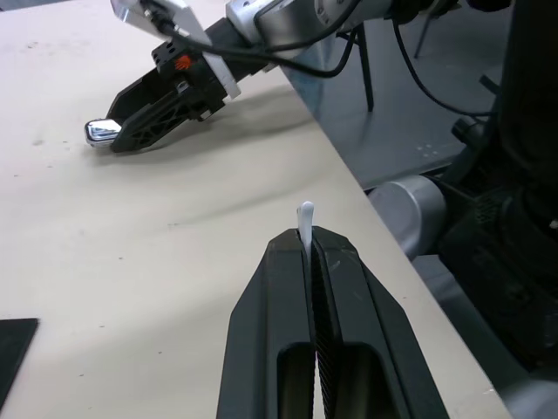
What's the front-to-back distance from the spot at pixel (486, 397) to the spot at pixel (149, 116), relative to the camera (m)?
0.106 meters
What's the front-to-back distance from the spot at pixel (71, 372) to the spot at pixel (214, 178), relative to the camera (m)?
0.091 meters
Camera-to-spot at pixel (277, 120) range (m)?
0.328 meters
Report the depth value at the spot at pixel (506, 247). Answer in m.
0.328 meters
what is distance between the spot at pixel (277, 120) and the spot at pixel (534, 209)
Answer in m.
0.246 meters
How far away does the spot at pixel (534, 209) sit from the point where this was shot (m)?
0.298 meters
